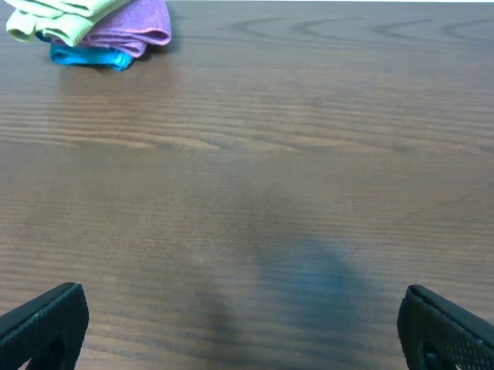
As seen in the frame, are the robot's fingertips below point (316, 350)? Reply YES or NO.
NO
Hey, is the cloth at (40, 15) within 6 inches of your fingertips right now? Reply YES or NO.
NO
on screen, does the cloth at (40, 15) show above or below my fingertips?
above
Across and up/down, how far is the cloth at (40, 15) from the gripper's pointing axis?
left 7.8 inches, up 2.9 inches
